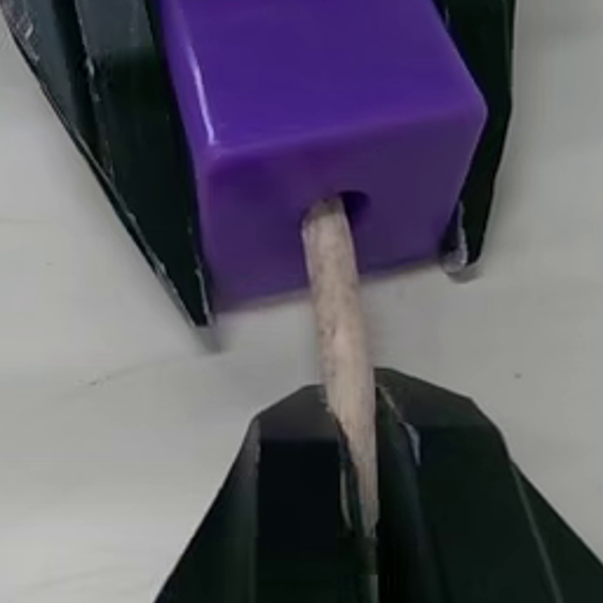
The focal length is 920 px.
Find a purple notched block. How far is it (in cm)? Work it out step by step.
Pixel: (322, 80)
Edges: (185, 128), (469, 75)
Apparent size = √((469 − 185)² + (128 − 75)²) = 289 px
Real size ≈ 3.1 cm
Distance = focal length × real size ÷ apparent size = 920 × 3.1 ÷ 289 = 9.9 cm
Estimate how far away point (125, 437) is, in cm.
10.7
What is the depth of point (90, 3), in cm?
10.1
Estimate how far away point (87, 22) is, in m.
0.101
